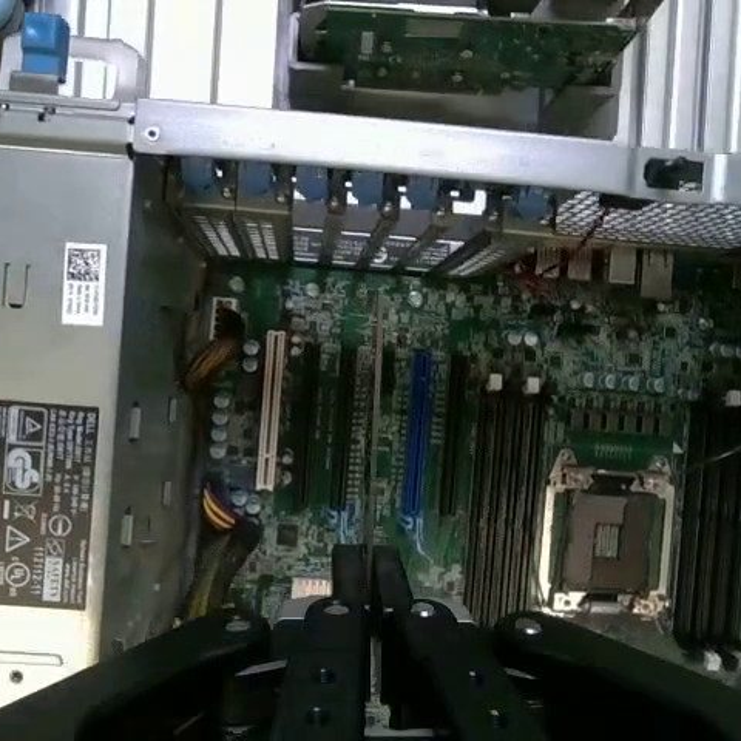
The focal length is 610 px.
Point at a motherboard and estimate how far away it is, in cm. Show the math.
Position in the image: (487, 425)
Edge pixels: (202, 442), (687, 437)
Size in the image = √((687 - 202)² + (442 - 437)²) = 485 px
Physical size ≈ 27.7 cm
Depth = focal length · physical size / size in the image = 610 · 27.7 / 485 = 34.8 cm
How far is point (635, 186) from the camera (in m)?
0.19
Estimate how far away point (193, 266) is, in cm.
30.2
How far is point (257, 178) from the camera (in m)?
0.22
